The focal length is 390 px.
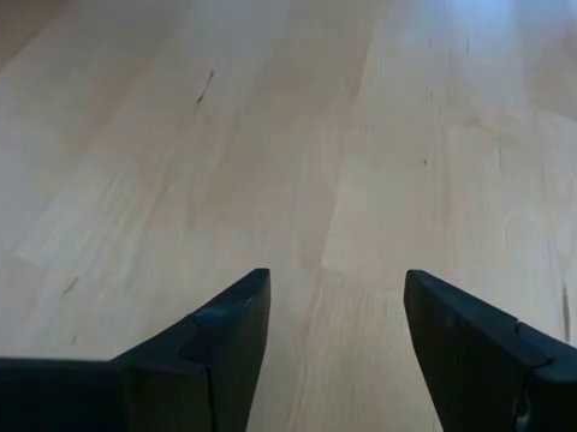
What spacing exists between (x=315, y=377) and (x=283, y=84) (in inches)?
4.97

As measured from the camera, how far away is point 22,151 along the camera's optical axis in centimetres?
13.6

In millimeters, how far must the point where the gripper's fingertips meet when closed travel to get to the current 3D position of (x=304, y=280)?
25

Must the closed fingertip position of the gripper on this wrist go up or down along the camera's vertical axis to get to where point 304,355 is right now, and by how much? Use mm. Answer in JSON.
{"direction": "down", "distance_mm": 24}

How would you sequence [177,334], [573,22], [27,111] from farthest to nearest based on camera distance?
[573,22], [27,111], [177,334]

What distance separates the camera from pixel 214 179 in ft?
0.48

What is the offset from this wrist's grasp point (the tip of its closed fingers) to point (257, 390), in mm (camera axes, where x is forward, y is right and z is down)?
(4, -20, 31)

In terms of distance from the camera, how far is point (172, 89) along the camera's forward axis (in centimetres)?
16.5

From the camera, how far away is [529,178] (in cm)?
18.3

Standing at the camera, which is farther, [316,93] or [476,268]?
[316,93]

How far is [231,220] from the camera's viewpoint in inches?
5.49

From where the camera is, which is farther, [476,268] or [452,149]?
[452,149]

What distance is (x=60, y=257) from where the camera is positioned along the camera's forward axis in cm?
12.1

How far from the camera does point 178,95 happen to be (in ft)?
0.54

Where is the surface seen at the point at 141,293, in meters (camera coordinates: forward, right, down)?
(0.121, -0.046, 0.024)

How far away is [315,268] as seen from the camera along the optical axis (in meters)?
0.14

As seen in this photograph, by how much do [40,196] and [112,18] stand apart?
3.83 inches

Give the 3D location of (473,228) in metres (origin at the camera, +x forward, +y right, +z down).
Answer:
(0.160, 0.077, 0.005)

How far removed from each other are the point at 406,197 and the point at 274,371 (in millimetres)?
88

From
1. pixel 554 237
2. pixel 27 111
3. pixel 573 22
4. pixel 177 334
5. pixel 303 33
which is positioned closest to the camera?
pixel 177 334

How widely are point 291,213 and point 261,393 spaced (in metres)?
0.06

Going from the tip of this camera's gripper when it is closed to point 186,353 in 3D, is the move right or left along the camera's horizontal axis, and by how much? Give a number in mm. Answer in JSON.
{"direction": "left", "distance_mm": 27}

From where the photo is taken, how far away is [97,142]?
14.4 centimetres

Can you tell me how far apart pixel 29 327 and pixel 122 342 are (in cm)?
2.6

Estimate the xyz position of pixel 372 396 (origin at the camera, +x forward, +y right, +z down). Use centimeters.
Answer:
(11.9, 2.6, 5.6)

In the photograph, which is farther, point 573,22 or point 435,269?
point 573,22

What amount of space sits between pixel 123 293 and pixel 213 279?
2.8 centimetres
